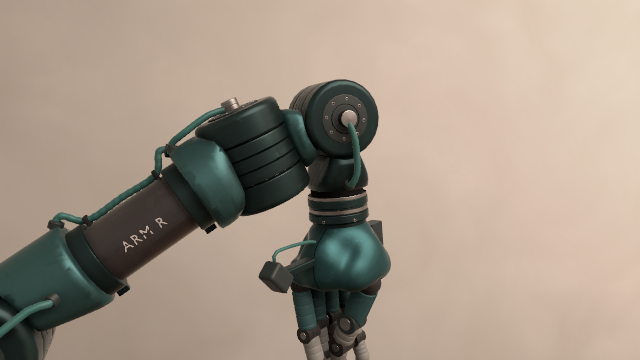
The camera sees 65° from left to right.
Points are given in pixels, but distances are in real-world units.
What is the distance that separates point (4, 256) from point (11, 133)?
0.27 m

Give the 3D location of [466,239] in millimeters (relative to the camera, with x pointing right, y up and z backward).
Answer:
(361, -146, -1247)

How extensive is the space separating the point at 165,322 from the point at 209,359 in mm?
139

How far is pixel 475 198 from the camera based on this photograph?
4.054 feet

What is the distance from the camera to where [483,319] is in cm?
128.1

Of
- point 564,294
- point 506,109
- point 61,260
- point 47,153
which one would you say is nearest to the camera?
point 61,260

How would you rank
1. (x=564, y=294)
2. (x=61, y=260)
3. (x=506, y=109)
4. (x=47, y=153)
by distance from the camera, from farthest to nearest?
(x=564, y=294) → (x=506, y=109) → (x=47, y=153) → (x=61, y=260)

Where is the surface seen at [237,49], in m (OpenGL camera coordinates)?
(-0.183, 0.290, -1.125)

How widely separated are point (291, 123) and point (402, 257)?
33.35 inches

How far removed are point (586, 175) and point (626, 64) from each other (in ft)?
0.93

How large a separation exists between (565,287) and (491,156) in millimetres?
400

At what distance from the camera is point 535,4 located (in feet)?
3.90

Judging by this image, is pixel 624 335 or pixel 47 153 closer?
pixel 47 153

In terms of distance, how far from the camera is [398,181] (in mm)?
1207

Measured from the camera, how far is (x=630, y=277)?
1.31 meters

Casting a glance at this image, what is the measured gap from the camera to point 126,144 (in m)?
1.12

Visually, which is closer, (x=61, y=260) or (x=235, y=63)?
(x=61, y=260)

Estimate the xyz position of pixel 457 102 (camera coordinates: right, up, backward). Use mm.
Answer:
(325, 183, -1199)

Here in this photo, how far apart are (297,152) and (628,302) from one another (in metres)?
1.24

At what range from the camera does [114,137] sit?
1.12 m

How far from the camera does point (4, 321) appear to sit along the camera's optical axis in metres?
0.38

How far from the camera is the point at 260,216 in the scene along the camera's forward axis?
1180mm

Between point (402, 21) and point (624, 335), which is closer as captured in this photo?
point (402, 21)
